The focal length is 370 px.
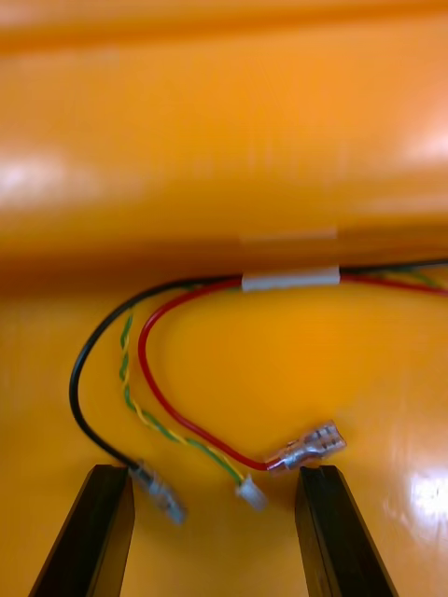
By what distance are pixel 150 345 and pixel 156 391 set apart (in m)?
0.013

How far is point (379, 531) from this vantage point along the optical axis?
105mm

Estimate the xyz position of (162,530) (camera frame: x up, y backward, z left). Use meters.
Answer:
(-0.068, -0.107, 0.016)

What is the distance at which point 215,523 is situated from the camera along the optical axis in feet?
0.347

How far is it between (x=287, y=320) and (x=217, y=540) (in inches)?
2.68

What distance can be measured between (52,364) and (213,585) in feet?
0.265

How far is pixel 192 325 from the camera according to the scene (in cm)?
9.8

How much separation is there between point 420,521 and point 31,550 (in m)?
0.115

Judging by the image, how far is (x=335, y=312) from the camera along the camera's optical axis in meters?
0.097

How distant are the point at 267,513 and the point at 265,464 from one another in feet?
0.051

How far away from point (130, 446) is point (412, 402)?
79mm

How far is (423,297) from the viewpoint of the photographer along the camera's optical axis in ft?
0.314

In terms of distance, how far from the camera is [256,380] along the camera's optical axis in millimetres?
100

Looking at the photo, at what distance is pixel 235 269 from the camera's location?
0.097 meters

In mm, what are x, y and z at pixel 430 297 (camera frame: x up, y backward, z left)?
(0, -96, -56)

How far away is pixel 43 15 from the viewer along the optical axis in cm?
8.8

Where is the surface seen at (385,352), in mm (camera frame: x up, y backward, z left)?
(-14, -98, -45)

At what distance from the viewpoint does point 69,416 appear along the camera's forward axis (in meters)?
0.103
